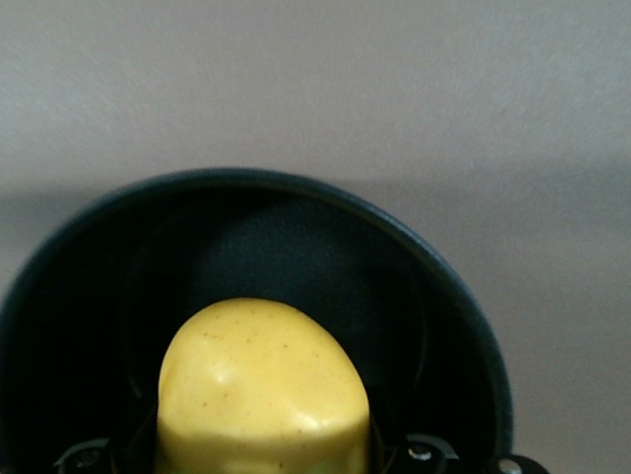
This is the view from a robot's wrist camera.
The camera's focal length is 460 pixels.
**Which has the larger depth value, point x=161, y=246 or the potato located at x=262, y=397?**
point x=161, y=246

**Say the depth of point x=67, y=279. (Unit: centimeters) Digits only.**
16.3

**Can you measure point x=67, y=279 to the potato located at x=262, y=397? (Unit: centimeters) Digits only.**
8.9

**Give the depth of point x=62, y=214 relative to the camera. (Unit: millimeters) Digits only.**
215

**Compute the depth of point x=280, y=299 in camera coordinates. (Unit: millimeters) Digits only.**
214

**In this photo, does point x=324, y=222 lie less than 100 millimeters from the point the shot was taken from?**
no

